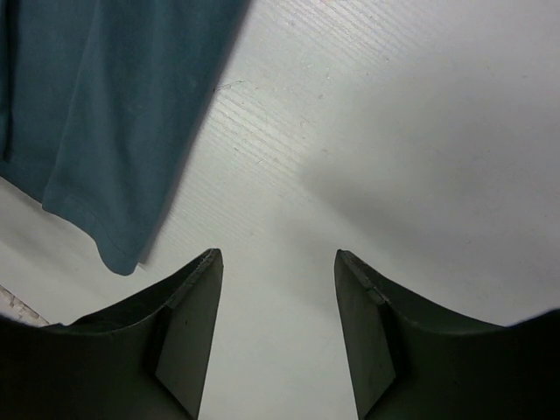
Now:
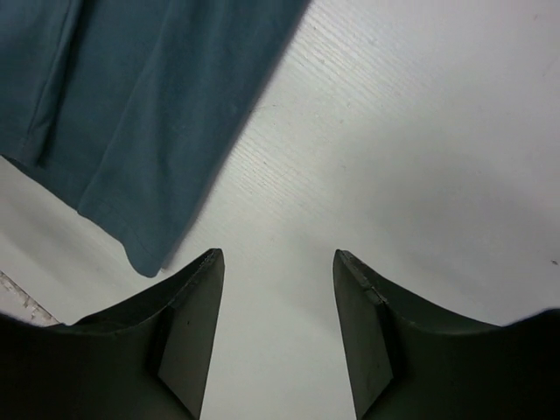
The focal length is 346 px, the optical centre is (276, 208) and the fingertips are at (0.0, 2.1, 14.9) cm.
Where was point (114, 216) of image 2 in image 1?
[81, 210]
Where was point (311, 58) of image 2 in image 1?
[280, 19]
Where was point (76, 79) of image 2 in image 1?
[20, 58]
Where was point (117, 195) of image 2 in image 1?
[81, 188]
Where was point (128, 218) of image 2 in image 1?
[95, 212]
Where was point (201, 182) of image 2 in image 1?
[168, 171]
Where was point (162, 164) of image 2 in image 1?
[122, 152]
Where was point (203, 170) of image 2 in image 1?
[167, 159]
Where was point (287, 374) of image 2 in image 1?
[284, 368]
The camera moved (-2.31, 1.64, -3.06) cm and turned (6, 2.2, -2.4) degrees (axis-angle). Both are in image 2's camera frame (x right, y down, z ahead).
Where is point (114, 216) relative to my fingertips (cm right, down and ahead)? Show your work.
In image 1: (81, 210)
Lens distortion: small
Without the rotation = (81, 210) rotated by (-6, -2.2, 2.4) degrees = (61, 238)
Shift in x = 61 - 114 = -53 px
Pixels from centre = 61 - 276 = -215 px
Depth = (focal length · move right - pixels from centre · move ahead) / shift = (346 · (-2.31) - (-215) · (-3.06)) / (-53) = (-799.26 - 657.9) / (-53) = -1457.16 / (-53) = 27.5 cm
Right of the camera = (x - centre x) · depth / focal length = (114 - 276) · 27.5 / 346 = -12.9 cm
Down from the camera = (y - centre y) · depth / focal length = (216 - 208) · 27.5 / 346 = 0.6 cm
From the fingertips = (right, down, depth) - fingertips = (-12.9, 0.6, 27.5) - (0.0, 2.1, 14.9) = (-12.9, -1.5, 12.6) cm
Would closing now pinch that exact spot? no
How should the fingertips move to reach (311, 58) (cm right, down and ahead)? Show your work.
In image 1: (280, 19)
Lens distortion: small
Without the rotation = (280, 19) rotated by (-6, -2.2, 2.4) degrees = (274, 64)
Shift in x = 274 - 311 = -37 px
Pixels from centre = 274 - 276 = -2 px
Depth = (focal length · move right - pixels from centre · move ahead) / shift = (346 · (-2.31) - (-2) · (-3.06)) / (-37) = (-799.26 - 6.12) / (-37) = -805.38 / (-37) = 21.8 cm
Right of the camera = (x - centre x) · depth / focal length = (311 - 276) · 21.8 / 346 = 2.2 cm
Down from the camera = (y - centre y) · depth / focal length = (58 - 208) · 21.8 / 346 = -9.5 cm
From the fingertips = (right, down, depth) - fingertips = (2.2, -9.5, 21.8) - (0.0, 2.1, 14.9) = (2.2, -11.6, 6.9) cm
Would closing now pinch that exact spot? no
